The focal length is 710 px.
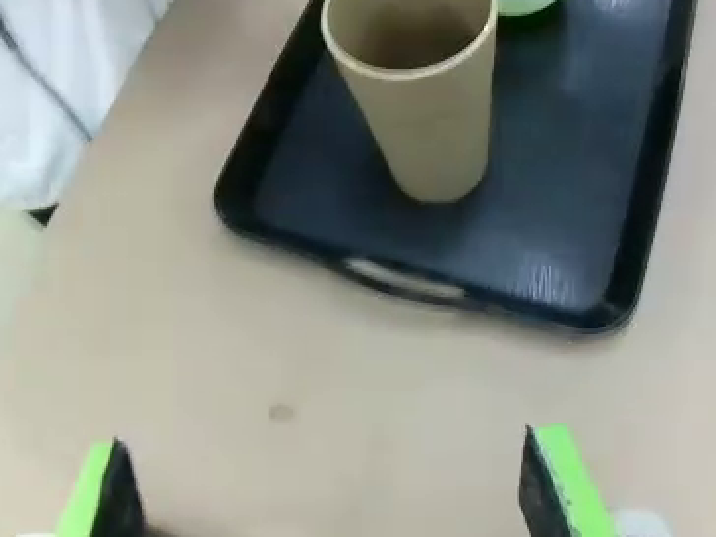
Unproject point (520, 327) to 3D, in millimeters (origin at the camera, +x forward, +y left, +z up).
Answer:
(437, -101, -37)

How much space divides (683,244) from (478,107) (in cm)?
17.7

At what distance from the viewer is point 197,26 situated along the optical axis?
22.84 inches

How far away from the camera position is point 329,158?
504mm

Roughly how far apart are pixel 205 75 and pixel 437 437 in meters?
0.339

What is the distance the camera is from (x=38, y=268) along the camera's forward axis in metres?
0.519

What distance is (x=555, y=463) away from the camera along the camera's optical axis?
0.402 ft

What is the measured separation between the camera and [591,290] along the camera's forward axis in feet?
1.431

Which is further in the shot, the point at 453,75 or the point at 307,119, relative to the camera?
the point at 307,119

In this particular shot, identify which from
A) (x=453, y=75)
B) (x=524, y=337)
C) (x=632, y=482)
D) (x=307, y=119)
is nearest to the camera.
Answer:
(x=453, y=75)

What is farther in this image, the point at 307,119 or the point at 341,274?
the point at 307,119

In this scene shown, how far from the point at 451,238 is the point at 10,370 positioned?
0.338m

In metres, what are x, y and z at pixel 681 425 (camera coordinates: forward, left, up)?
(0.395, -0.195, -0.096)

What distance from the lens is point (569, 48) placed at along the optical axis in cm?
50.2

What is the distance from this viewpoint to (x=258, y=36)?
56.3 cm

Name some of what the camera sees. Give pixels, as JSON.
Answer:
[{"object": "brown cup", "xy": [414, 65]}]

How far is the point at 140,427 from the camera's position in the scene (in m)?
0.457

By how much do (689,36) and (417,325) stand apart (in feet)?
0.931
